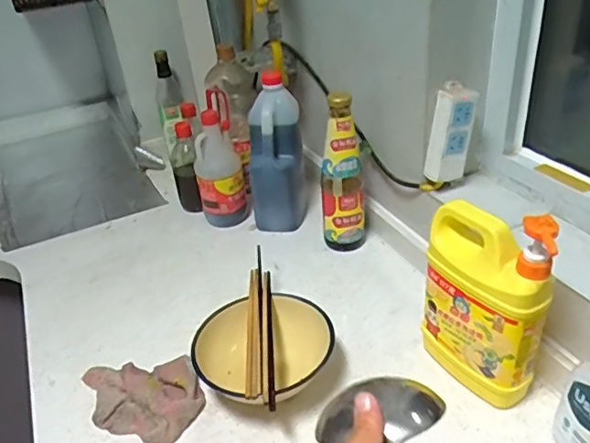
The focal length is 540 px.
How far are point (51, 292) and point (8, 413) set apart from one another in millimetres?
590

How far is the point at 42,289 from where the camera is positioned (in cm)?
101.2

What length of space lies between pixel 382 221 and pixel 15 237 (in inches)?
34.98

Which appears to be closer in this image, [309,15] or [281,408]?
[281,408]

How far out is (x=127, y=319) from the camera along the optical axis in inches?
33.68

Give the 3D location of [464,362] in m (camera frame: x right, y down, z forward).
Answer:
(0.207, 0.173, 0.655)

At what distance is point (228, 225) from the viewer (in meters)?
1.088

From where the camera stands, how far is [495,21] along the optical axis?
73.6 cm

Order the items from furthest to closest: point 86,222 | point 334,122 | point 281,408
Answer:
point 86,222 > point 334,122 > point 281,408

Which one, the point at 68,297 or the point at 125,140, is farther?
the point at 125,140

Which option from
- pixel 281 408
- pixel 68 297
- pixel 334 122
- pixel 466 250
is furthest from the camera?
pixel 68 297

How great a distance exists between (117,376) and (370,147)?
0.547 meters

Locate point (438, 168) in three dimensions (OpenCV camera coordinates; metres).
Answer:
(0.209, -0.077, 0.782)

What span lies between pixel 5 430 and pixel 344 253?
3.429 ft

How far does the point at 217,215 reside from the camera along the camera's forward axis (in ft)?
3.501

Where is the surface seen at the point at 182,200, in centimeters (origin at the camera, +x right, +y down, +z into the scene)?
(-24.6, -4.5, 117.3)

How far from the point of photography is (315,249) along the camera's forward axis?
0.987m

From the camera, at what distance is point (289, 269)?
93.4 cm

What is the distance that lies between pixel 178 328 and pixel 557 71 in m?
0.703

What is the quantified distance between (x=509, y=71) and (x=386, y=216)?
12.71 inches

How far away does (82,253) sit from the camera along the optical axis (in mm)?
1077

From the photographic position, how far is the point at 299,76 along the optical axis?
1159mm

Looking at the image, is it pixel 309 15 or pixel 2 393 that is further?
pixel 2 393
